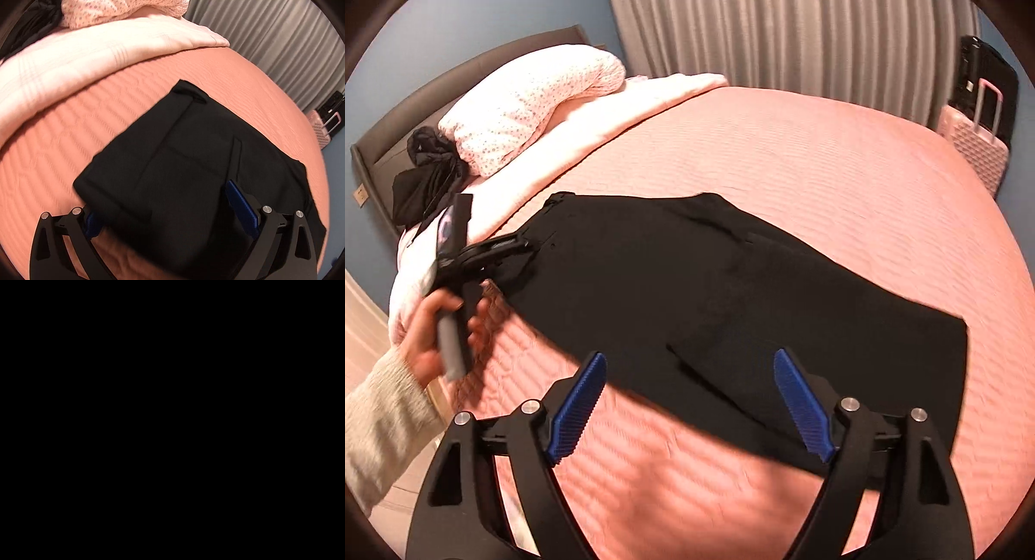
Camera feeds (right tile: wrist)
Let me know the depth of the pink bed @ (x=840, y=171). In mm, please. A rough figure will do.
425 mm
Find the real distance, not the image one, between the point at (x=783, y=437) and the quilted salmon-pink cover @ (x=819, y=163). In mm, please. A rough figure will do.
489 mm
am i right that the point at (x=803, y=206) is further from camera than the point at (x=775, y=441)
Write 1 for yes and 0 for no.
1
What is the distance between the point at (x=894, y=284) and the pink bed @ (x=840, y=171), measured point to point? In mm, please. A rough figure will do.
282 mm
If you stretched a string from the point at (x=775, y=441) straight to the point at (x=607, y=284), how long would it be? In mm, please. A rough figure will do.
220 mm
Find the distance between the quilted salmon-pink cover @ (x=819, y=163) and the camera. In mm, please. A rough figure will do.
447 mm
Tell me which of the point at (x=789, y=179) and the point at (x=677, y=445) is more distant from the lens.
The point at (x=789, y=179)
